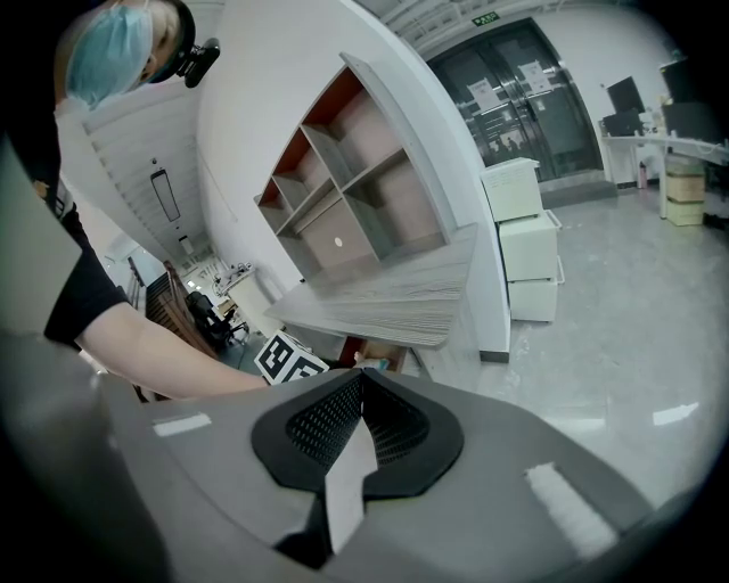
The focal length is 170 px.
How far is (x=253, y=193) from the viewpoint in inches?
40.85

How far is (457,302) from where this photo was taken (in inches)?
9.01

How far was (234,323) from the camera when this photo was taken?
2.893 metres

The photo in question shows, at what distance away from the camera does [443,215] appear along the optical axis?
0.408 m

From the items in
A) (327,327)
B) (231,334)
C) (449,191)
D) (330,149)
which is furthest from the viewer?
(231,334)

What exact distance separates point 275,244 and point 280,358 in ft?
4.249

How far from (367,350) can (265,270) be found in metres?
1.785

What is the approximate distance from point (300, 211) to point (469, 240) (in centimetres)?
67.4

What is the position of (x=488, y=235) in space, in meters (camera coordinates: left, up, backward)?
(-0.374, 0.154, -0.449)

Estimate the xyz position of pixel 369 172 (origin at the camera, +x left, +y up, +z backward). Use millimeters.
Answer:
(-12, 316, -431)

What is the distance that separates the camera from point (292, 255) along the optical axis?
98.6 cm

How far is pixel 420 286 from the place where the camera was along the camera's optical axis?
0.316m

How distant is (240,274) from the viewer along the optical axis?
5.542 ft

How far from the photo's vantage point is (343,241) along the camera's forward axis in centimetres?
83.1

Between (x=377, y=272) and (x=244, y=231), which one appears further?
(x=244, y=231)

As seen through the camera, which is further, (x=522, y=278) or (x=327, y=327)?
(x=522, y=278)

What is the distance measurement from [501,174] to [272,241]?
1.538 m

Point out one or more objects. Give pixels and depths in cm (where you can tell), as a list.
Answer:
- worktop (399, 297): 32.2 cm
- white cabinets (524, 245)
